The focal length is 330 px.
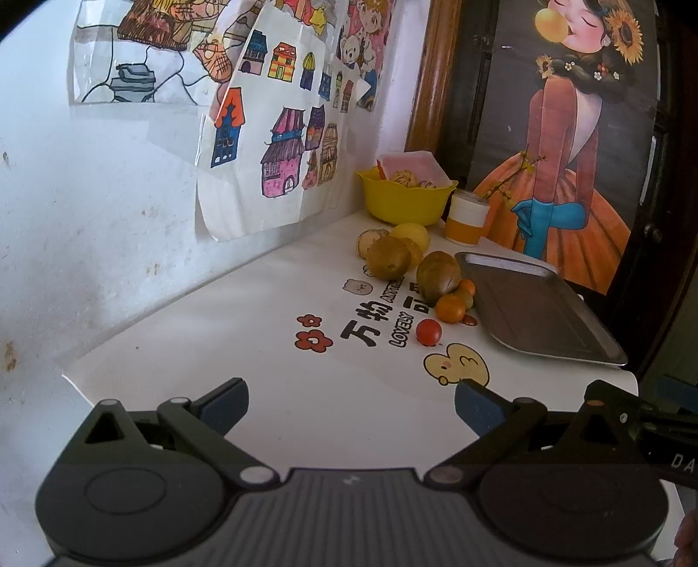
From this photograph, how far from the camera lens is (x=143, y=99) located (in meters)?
0.162

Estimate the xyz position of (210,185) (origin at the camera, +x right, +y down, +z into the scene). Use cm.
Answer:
(-13.1, -11.0, 26.9)

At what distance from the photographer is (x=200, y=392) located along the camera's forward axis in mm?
186

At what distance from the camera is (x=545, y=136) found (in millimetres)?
740

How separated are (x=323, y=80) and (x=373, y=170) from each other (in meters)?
0.343

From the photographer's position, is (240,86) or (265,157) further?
(265,157)

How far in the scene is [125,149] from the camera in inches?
6.67

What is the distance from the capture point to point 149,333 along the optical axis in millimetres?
218

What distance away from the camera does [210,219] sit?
274 millimetres

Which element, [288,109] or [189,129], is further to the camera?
[288,109]

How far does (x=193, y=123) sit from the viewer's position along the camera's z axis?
8.61 inches

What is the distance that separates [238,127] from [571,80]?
0.988m

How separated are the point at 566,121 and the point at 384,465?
3.400 feet

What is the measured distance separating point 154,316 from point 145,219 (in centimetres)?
8.1

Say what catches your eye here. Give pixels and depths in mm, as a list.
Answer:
- yellow lemon [410,233]: 464 mm
- white-orange cup [468,218]: 599 mm
- empty metal tray [541,309]: 404 mm
- red cherry tomato [428,330]: 281 mm
- yellow bowl [403,198]: 584 mm

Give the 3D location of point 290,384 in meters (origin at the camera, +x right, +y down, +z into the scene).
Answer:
(-0.041, 0.055, 0.214)

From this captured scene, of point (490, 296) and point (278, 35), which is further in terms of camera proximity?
point (490, 296)

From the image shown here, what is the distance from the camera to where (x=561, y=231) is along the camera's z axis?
83.9cm
